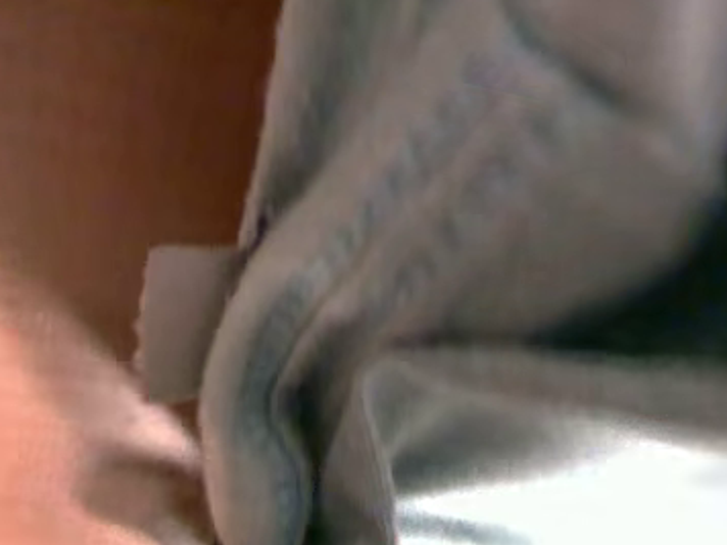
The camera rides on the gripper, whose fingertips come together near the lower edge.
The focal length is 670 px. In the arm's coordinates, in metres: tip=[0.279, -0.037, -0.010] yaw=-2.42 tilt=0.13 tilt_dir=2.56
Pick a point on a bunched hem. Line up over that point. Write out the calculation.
Bunched hem: at (301, 470)
Spot straight below the gripper: (276, 510)
Gap right in the picture ≈ 0.003 m
Gap up in the picture ≈ 0.011 m
Picture right, in the arm's axes = (cos(yaw), sin(yaw)) = (cos(-2.42), sin(-2.42)) = (-0.751, -0.661)
Picture up, in the arm's axes = (-sin(yaw), cos(yaw)) = (0.661, -0.751)
Move = gap right × picture right + gap up × picture up = 0.003 × (-0.751, -0.661) + 0.011 × (0.661, -0.751) = (0.005, -0.010) m
Target = tip + move = (0.279, -0.037) + (0.005, -0.010) = (0.284, -0.047) m
Length of the move = √(0.005² + (-0.010)²) = 0.011 m
Already lined up (within 0.02 m)? 0.011 < 0.02, so yes
